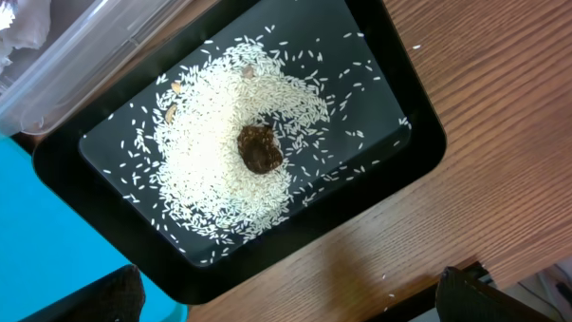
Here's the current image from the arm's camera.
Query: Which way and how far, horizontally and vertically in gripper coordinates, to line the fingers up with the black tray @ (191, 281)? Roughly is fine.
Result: Move 0.10 m to the left and 0.15 m down.
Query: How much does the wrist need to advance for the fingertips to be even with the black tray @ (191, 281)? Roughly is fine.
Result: Estimated 0.16 m.
